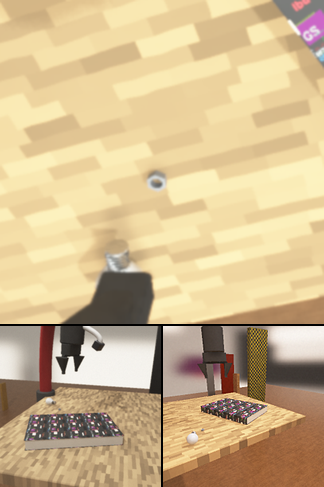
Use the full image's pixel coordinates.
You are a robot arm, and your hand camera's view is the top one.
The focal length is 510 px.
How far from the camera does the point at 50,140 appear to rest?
11.25 inches

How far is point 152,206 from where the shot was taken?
0.987ft

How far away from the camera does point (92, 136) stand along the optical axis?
0.28 meters

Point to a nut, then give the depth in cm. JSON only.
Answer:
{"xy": [155, 184], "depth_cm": 28.9}

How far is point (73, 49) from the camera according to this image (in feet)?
0.83

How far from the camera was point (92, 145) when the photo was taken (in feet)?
0.93
